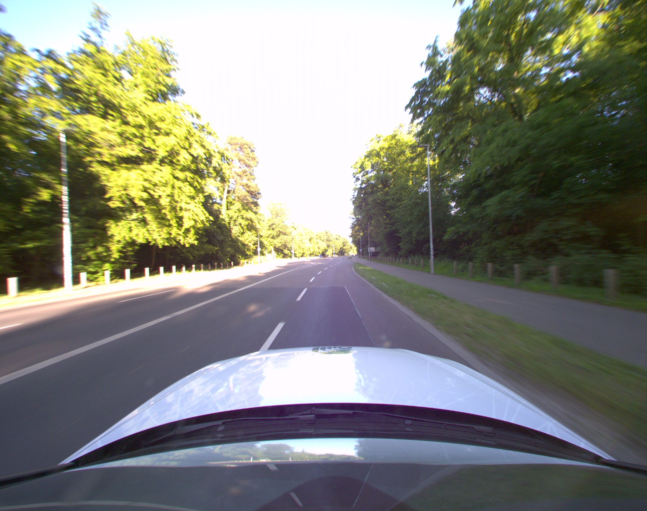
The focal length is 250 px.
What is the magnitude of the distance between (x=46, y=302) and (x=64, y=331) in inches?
231

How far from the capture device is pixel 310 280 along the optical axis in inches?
602

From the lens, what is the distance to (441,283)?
11704 millimetres

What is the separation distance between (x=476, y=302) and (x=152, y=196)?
20.2m

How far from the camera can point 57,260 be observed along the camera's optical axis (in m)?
16.3

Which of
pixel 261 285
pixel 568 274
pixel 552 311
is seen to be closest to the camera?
pixel 552 311

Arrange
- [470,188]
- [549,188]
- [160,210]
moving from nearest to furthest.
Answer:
1. [470,188]
2. [549,188]
3. [160,210]

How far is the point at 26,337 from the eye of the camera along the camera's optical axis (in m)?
4.97

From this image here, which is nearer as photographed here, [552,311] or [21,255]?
[552,311]

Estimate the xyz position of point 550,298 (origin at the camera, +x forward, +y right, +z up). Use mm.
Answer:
(7287, 6832, -1272)

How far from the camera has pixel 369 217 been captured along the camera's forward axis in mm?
37822

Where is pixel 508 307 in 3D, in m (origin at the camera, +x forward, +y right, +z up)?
(6.50, 4.95, -1.36)

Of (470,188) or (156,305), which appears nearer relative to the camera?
(156,305)

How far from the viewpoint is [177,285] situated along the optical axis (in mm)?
13746

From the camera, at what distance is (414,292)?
27.2ft

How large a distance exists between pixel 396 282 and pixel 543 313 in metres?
6.27

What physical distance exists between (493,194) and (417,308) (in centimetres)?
1142

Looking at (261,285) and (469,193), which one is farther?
(469,193)

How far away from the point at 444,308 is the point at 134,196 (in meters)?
20.9

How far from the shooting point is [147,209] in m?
18.5

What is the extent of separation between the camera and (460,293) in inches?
348

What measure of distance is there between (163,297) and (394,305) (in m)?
8.44

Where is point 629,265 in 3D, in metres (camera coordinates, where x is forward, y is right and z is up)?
(6.77, 8.63, -0.27)
